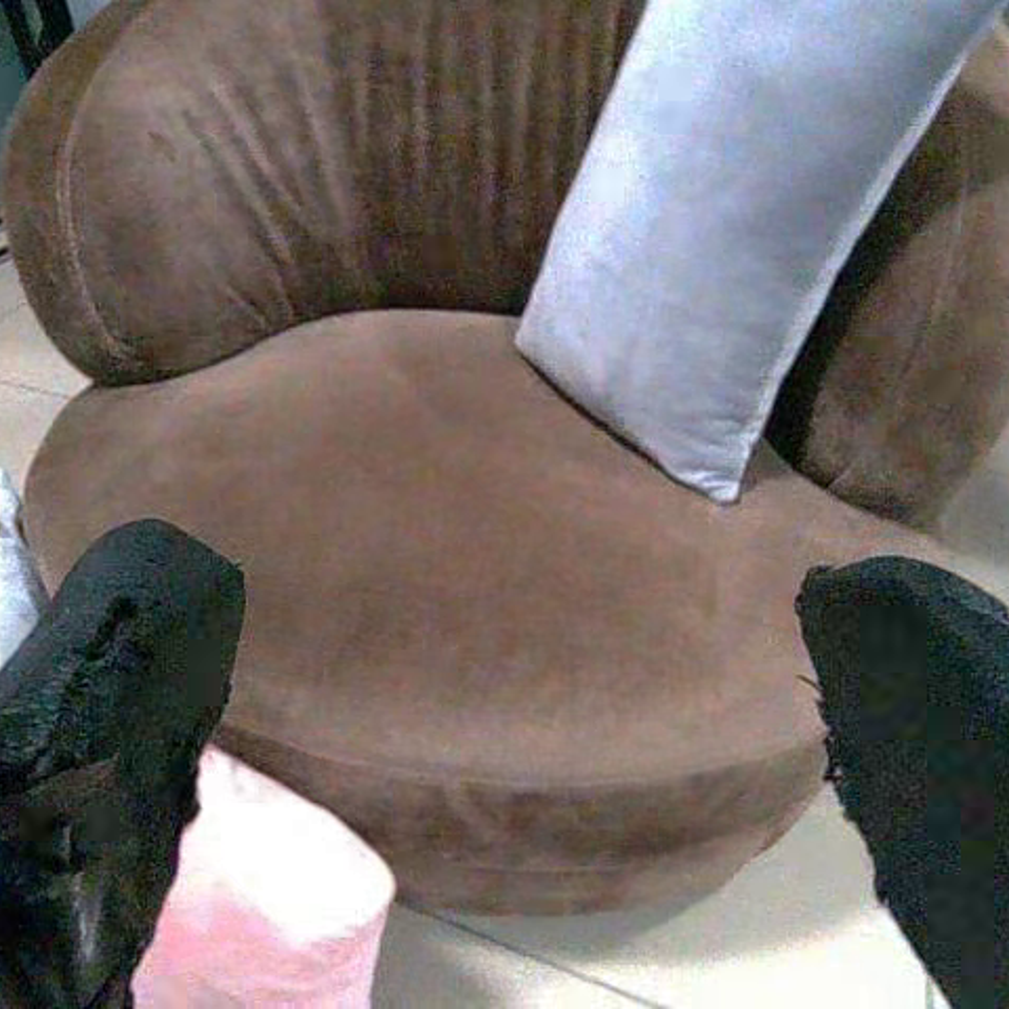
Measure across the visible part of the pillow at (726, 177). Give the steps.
Actual span ≈ 21.3 cm
Endpoints: (603, 110), (852, 246)
Span in pixels = √((852 - 603)² + (246 - 110)²) = 284 px
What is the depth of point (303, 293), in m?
0.90
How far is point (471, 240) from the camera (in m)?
0.87
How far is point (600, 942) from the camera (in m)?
0.79
